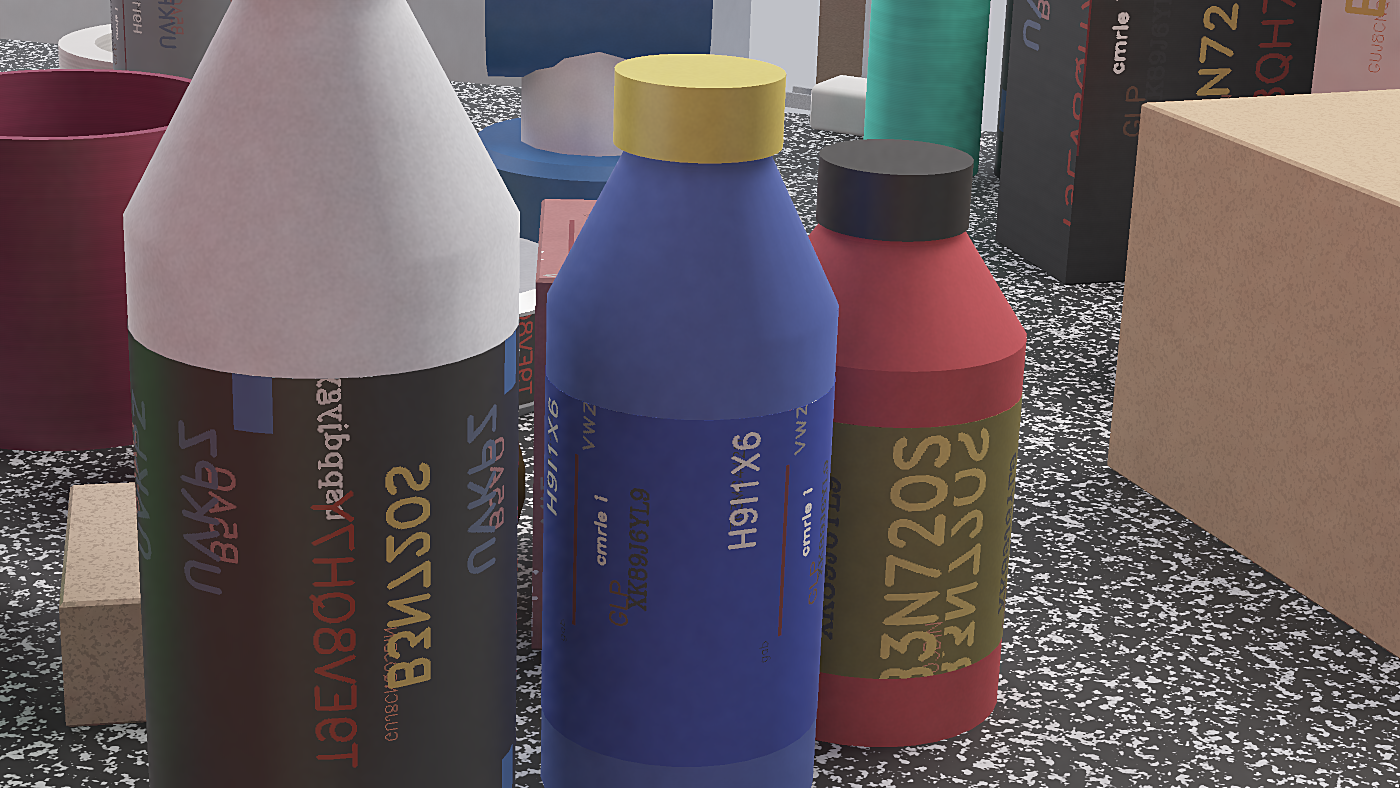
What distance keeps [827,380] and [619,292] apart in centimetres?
4.2

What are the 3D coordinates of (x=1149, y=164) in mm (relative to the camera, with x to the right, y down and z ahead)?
(112, -57, 594)

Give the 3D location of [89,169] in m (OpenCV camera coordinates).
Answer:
(-0.152, -0.056, 0.591)

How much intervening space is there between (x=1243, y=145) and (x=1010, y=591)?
0.386ft

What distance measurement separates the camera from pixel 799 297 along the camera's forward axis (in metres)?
0.41

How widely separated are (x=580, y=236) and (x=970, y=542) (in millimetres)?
102

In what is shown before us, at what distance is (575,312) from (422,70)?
0.06 meters

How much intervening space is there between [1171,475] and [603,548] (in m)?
0.22

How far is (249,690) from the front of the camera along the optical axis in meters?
0.37

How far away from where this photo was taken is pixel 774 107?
409 mm

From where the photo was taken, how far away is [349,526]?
0.36 metres

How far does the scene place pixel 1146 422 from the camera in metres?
0.61

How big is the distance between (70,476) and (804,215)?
343mm

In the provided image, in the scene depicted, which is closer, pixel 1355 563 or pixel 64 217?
pixel 1355 563

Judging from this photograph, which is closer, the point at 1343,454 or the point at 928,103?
the point at 1343,454

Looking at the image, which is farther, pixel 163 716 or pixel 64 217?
pixel 64 217

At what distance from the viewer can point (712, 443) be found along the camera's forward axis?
410 millimetres

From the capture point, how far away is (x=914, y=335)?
44.8 cm

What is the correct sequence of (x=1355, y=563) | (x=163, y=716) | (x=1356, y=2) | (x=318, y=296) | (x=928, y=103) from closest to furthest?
(x=318, y=296)
(x=163, y=716)
(x=1355, y=563)
(x=1356, y=2)
(x=928, y=103)

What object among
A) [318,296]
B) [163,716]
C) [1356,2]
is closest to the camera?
[318,296]

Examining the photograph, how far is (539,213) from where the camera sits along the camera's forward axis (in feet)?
2.56

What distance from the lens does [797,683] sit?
17.19 inches

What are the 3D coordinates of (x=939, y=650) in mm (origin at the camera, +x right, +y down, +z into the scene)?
(47, 50, 468)
